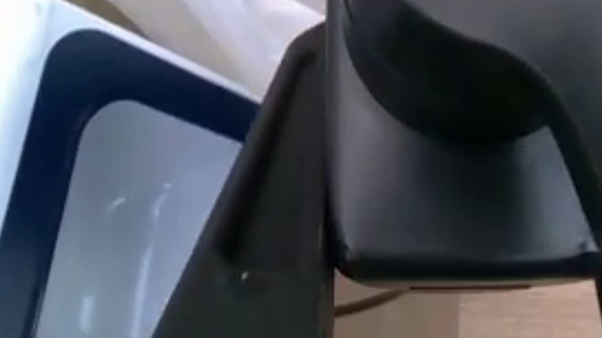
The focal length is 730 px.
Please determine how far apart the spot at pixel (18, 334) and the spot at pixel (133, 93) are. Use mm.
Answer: Looks like 55 millimetres.
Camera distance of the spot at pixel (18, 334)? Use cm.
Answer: Roughly 14.6 centimetres.
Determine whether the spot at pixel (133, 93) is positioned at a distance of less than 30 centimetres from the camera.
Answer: Yes
